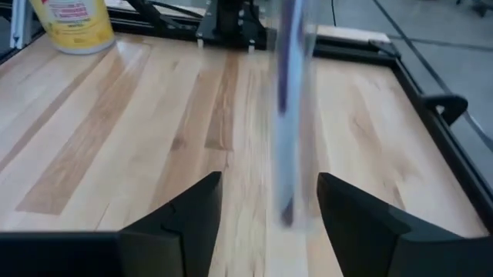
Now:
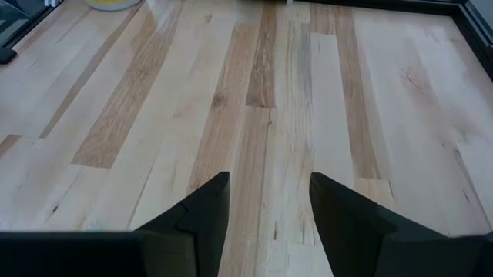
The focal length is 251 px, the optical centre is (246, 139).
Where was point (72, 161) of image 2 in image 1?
[17, 208]
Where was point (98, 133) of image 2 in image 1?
[52, 177]
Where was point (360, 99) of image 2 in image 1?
[311, 141]
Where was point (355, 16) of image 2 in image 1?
[309, 65]
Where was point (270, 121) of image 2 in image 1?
[227, 164]
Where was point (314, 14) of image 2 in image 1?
[273, 62]
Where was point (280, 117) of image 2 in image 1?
[237, 159]
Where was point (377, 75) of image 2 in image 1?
[328, 118]
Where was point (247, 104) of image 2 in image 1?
[206, 146]
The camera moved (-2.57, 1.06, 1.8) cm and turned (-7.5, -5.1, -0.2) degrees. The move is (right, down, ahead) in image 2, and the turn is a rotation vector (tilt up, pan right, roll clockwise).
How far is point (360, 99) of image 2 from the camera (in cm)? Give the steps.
Same point in image 1: (311, 141)
Lens distortion: small
Corrected for the turn = (311, 141) rotated by (7.5, 5.1, 0.2) degrees = (336, 108)
Shift in x = 336 − 360 = -24 px
Pixels from centre = 336 − 246 = 90 px
Depth = (focal length × move right − pixels from centre × move ahead) / shift = (251 × (-2.57) − 90 × 1.8) / (-24) = (-645.07 − 162) / (-24) = -807.07 / (-24) = 33.6 cm
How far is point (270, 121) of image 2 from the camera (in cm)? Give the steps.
Same point in image 1: (227, 164)
Lens distortion: small
Corrected for the turn = (227, 164) rotated by (7.5, 5.1, 0.2) degrees = (249, 131)
Shift in x = 249 − 270 = -21 px
Pixels from centre = 249 − 246 = 3 px
Depth = (focal length × move right − pixels from centre × move ahead) / shift = (251 × (-2.57) − 3 × 1.8) / (-21) = (-645.07 − 5.4) / (-21) = -650.47 / (-21) = 31.0 cm
